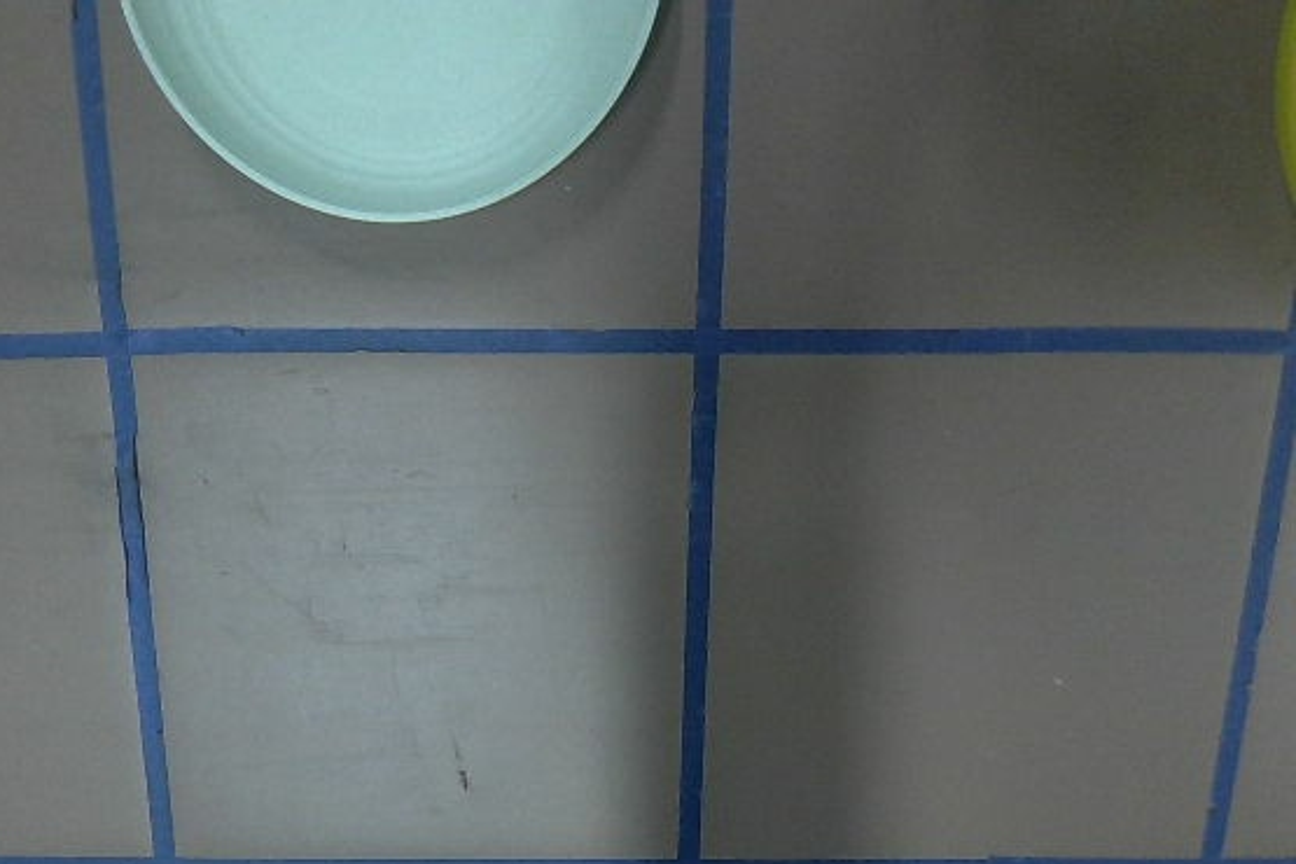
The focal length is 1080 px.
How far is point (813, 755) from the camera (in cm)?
48.5
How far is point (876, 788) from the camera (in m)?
0.489
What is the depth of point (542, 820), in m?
0.494
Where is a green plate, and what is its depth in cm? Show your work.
Location: (379, 110)
Endpoints: (178, 110), (608, 110)
Apparent span = 608 - 178 = 430 px
Real span ~ 15.7 cm
Depth = focal length * real span / apparent span = 1080 * 15.7 / 430 = 39.4 cm
